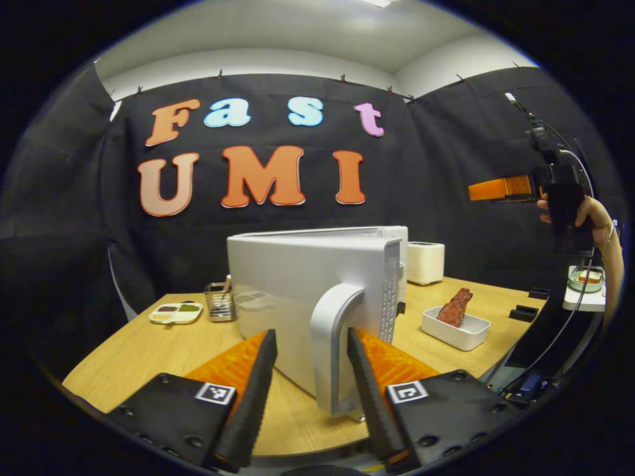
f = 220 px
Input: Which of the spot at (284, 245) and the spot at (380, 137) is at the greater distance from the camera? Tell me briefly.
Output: I think the spot at (380, 137).
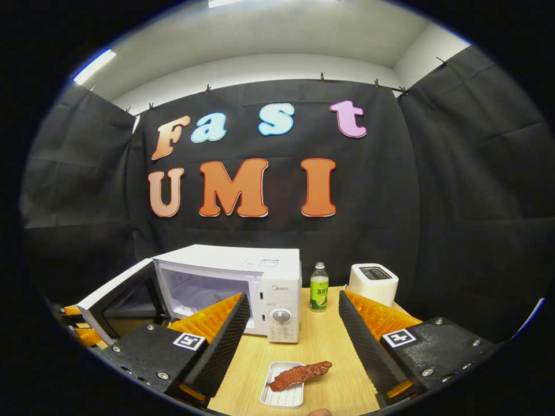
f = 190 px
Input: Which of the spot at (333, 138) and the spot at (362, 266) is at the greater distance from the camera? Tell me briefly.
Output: I think the spot at (333, 138).
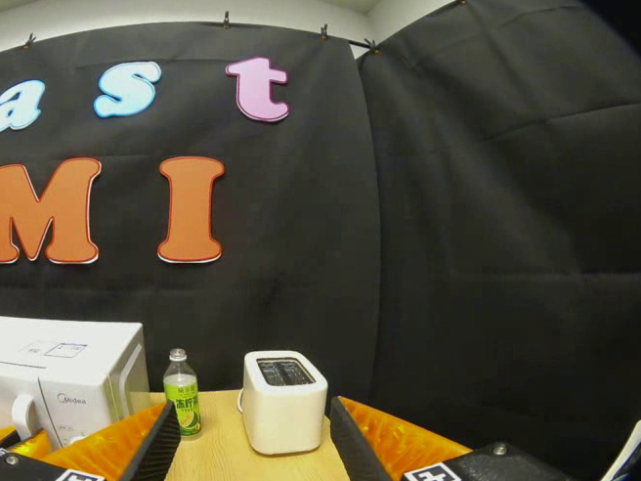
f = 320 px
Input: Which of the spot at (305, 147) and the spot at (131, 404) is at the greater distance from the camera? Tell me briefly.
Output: I think the spot at (305, 147).
